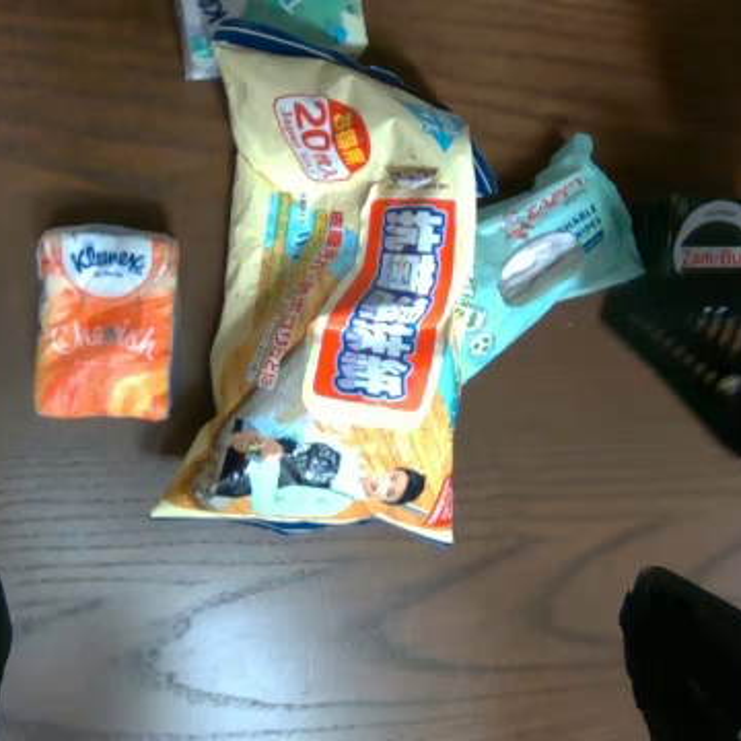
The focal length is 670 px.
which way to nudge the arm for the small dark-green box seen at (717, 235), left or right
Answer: From what I can see, right.
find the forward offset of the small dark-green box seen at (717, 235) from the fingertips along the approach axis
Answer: Approx. 0.254 m.
